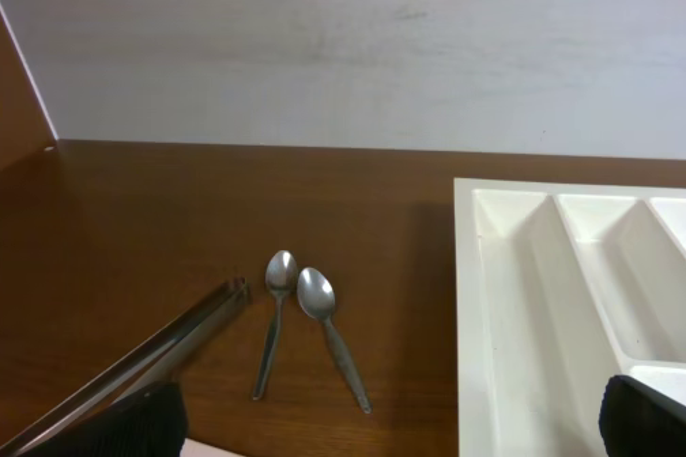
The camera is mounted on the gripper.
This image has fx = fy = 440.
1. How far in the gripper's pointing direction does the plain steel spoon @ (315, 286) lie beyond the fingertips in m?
About 0.227 m
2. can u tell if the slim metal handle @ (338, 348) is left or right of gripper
Left
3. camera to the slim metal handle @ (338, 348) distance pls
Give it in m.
About 0.322 m
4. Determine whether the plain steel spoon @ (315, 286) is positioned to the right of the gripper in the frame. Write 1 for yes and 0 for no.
0
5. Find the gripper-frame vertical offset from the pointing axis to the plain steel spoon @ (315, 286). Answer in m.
Down: 0.109 m
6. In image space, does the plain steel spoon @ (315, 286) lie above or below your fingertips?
Above
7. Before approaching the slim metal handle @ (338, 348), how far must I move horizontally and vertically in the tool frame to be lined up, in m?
Left: 0.042 m and down: 0.137 m
